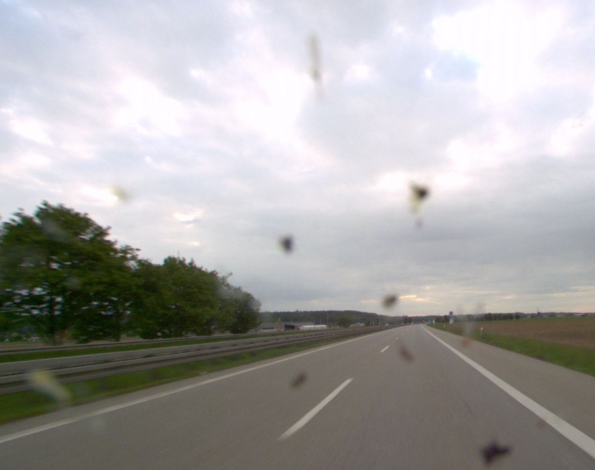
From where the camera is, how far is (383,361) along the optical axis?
59.6ft

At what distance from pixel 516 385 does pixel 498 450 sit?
590 centimetres

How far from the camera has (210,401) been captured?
986cm

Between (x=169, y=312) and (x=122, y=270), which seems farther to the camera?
(x=169, y=312)

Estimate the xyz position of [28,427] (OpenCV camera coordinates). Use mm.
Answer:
(-4156, 3090, 8147)

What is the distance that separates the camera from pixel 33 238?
132ft

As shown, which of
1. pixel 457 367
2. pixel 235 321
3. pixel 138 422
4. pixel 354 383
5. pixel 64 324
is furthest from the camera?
pixel 235 321

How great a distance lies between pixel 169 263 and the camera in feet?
197

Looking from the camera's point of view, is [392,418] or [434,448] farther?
[392,418]

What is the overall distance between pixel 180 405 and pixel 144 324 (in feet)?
138

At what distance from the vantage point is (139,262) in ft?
163

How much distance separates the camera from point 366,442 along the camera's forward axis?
5.57 meters

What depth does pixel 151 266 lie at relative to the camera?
166 ft

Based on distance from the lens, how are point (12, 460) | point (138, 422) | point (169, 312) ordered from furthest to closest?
point (169, 312) > point (138, 422) > point (12, 460)

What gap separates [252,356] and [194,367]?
17.2ft

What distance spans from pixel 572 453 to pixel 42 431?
7.65m

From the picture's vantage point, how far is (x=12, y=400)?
10274 mm

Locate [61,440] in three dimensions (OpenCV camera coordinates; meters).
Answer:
(-3.17, 2.85, 6.95)

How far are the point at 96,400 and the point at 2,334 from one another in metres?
32.4

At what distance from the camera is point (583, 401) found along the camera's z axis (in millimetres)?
7257

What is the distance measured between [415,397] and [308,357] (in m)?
13.6

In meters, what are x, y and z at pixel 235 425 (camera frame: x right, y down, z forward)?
(-0.94, 2.93, 7.23)

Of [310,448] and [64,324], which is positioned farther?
[64,324]
